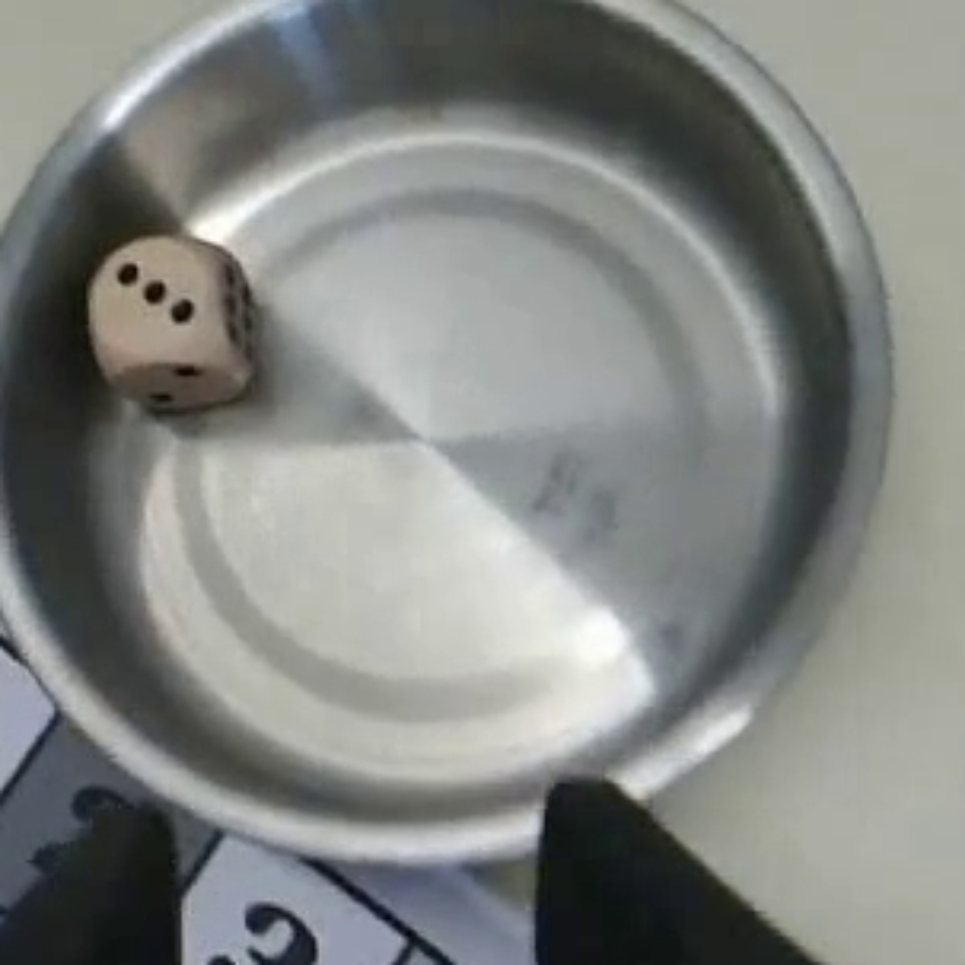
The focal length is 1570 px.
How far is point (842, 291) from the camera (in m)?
0.281
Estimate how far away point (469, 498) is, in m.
0.335
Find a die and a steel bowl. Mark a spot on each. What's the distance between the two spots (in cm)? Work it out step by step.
Die: at (173, 304), depth ≈ 32.9 cm
Steel bowl: at (527, 511), depth ≈ 33.1 cm
Difference in the image plane ≈ 8.6 cm
Depth difference = 33.1 − 32.9 = 0.2 cm
Straight-line distance = √(difference in the image plane² + depth difference²) = √(8.6² + 0.2²) = 8.6 cm
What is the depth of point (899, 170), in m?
0.329
